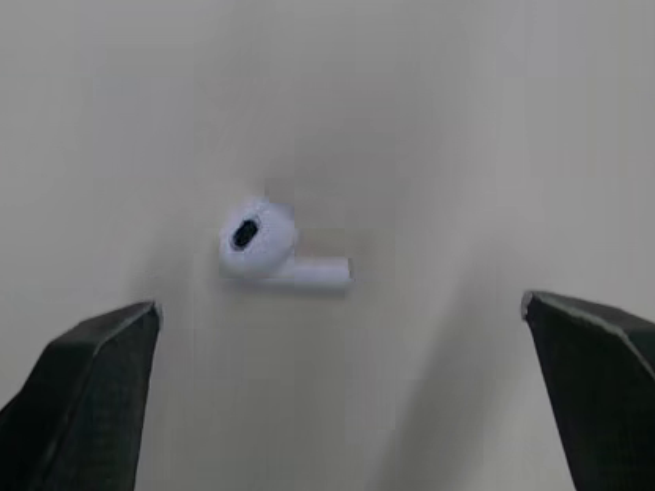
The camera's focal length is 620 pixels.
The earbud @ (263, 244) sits 0.126 m from the camera.
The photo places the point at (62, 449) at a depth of 0.060 m.
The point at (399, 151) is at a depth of 0.133 m.
